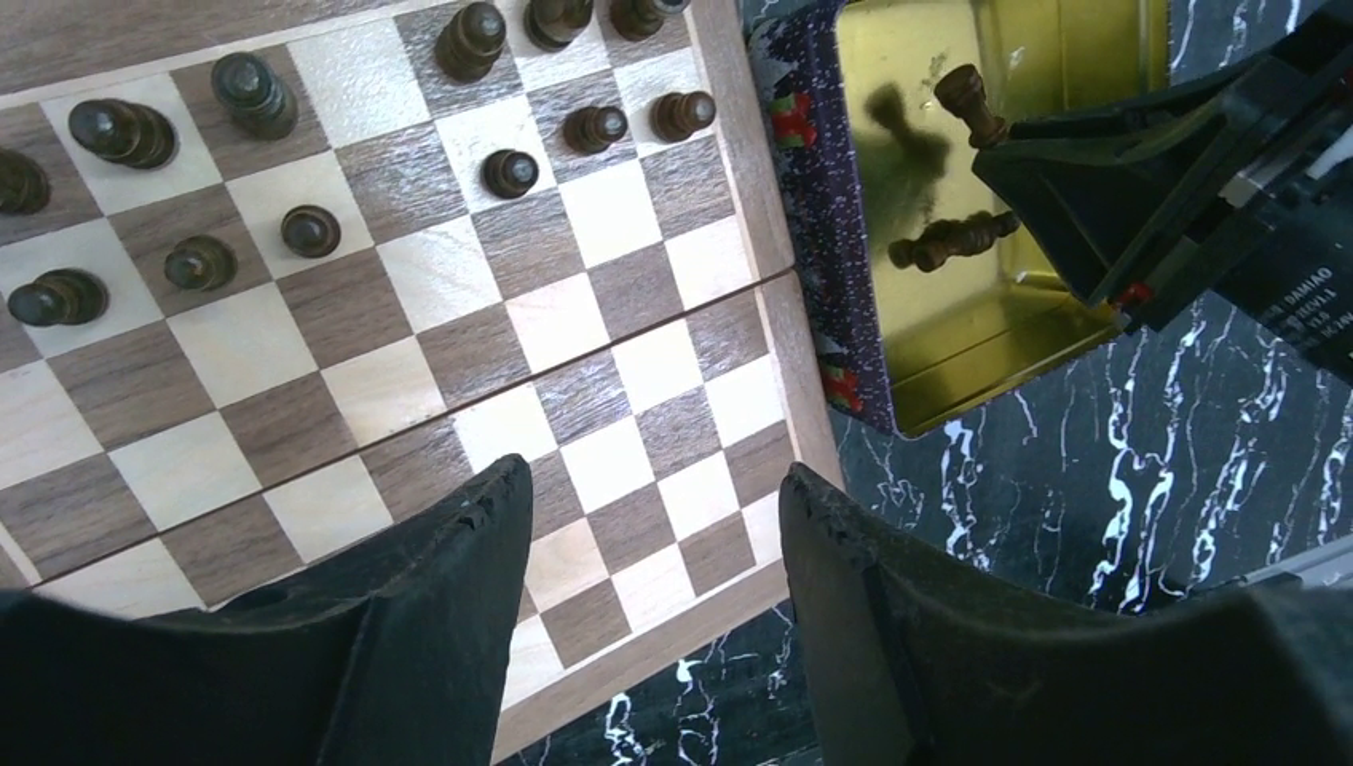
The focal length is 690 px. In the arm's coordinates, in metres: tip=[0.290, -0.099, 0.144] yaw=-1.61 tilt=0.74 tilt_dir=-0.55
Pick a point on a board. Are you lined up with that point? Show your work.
Board: at (527, 343)
Going straight down, the gripper lands at: (535, 374)
Gap right in the picture: about -0.002 m
Gap up in the picture: about 0.011 m
Picture right, in the arm's axes = (cos(yaw), sin(yaw)) = (cos(-1.61), sin(-1.61)) = (-0.039, -0.999)
Picture up, in the arm's axes = (-sin(yaw), cos(yaw)) = (0.999, -0.039)
Move = gap right * picture right + gap up * picture up = -0.002 * (-0.039, -0.999) + 0.011 * (0.999, -0.039) = (0.011, 0.002) m
Goal = tip + move = (0.290, -0.099) + (0.011, 0.002) = (0.301, -0.097) m
Length of the move = sqrt(0.011^2 + 0.002^2) = 0.011 m
Lined up (within 0.02 m)? 0.011 < 0.02, so yes
